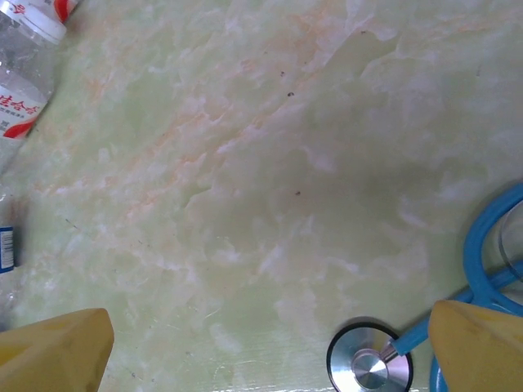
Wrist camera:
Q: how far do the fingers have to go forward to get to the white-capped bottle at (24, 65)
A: 26.3 centimetres
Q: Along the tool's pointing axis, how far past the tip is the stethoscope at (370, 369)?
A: 4.7 centimetres
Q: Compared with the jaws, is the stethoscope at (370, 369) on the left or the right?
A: right
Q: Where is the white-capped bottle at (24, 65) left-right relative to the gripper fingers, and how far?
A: left by 23.5 centimetres
